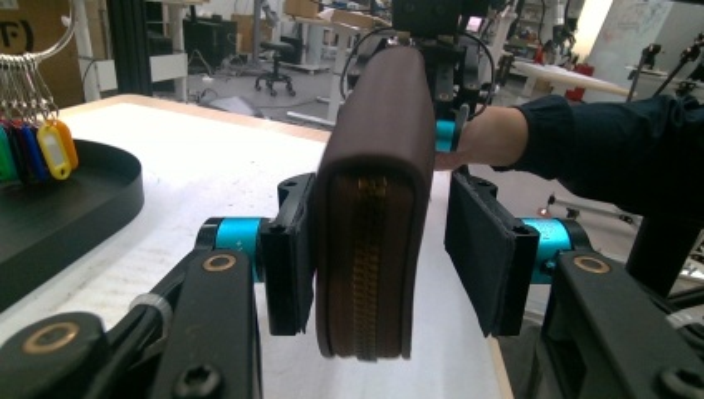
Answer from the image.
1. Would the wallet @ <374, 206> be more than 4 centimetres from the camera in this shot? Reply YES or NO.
YES
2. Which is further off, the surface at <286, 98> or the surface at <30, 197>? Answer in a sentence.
Out of the surface at <286, 98> and the surface at <30, 197>, the one further from the camera is the surface at <286, 98>.
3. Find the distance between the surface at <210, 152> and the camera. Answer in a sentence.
Relative to the camera, the surface at <210, 152> sits at a depth of 43.7 centimetres.
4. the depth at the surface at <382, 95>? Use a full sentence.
The distance between the camera and the surface at <382, 95> comes out to 11.1 centimetres.
